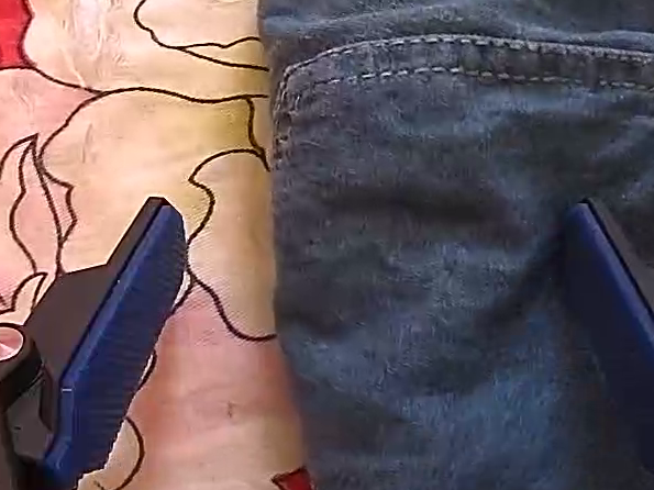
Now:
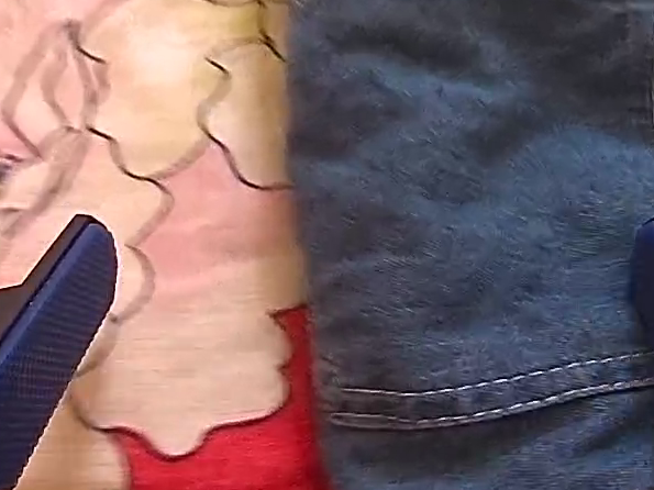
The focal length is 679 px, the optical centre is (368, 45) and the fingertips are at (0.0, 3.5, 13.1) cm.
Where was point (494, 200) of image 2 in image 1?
[505, 375]
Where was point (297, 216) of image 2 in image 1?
[293, 386]
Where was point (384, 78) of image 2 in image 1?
[385, 249]
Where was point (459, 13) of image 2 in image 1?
[475, 160]
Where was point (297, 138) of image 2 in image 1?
[288, 310]
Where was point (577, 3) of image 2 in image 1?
[610, 121]
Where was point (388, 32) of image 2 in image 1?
[389, 190]
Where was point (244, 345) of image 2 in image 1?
out of view
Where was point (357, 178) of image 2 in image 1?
[356, 367]
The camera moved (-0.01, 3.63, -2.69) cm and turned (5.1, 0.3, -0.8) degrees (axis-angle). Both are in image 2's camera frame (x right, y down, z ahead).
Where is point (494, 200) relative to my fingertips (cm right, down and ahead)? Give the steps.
Same point in image 1: (505, 375)
Lens distortion: too large to triangulate
Depth by eye ≈ 11.8 cm
Right of the camera ≈ 2.3 cm
Down from the camera ≈ 2.8 cm
Offset = (right, down, depth) - fingertips = (2.3, 2.8, 11.8) - (0.0, 3.5, 13.1) = (2.3, -0.7, -1.3) cm
Between the fingers? maybe
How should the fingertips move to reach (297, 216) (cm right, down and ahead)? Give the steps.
Same point in image 1: (293, 386)
Lens distortion: too large to triangulate
Depth by eye ≈ 12.8 cm
Right of the camera = (x - centre x) · depth / focal length = (297 - 368) · 12.8 / 679 = -1.3 cm
Down from the camera = (y - centre y) · depth / focal length = (216 - 45) · 12.8 / 679 = 3.2 cm
Offset = (right, down, depth) - fingertips = (-1.3, 3.2, 12.8) - (0.0, 3.5, 13.1) = (-1.3, -0.3, -0.3) cm
Between the fingers? yes
